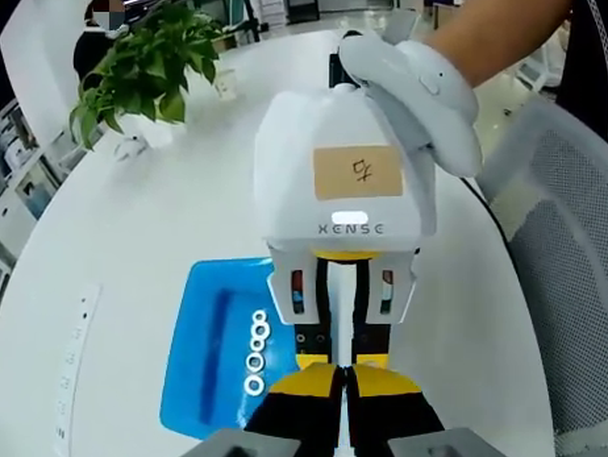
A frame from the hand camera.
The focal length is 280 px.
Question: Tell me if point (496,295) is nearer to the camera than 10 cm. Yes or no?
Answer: No.

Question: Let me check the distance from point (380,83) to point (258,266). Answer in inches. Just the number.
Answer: 8.3

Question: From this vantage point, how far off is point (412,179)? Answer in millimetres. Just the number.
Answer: 79

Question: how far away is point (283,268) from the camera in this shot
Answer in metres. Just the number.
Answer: 0.156

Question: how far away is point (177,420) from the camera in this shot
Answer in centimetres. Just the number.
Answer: 17.7

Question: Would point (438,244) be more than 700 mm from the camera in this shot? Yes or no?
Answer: No.

